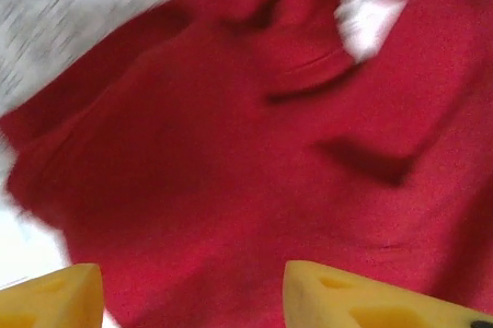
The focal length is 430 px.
Can you tell me if the red cloth seen at (217, 147) is right or left of the small white cloth label in this shot? Left
To get the red cloth seen at (217, 147) onto the small white cloth label, is the required image direction down or up? Up
